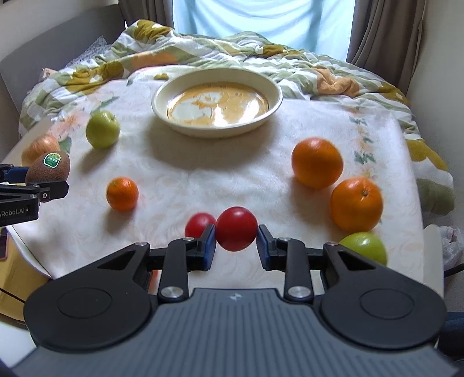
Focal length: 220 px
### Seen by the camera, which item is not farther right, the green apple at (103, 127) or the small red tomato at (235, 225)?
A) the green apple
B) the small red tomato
A

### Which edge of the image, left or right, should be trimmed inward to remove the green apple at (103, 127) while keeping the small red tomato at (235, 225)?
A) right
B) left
B

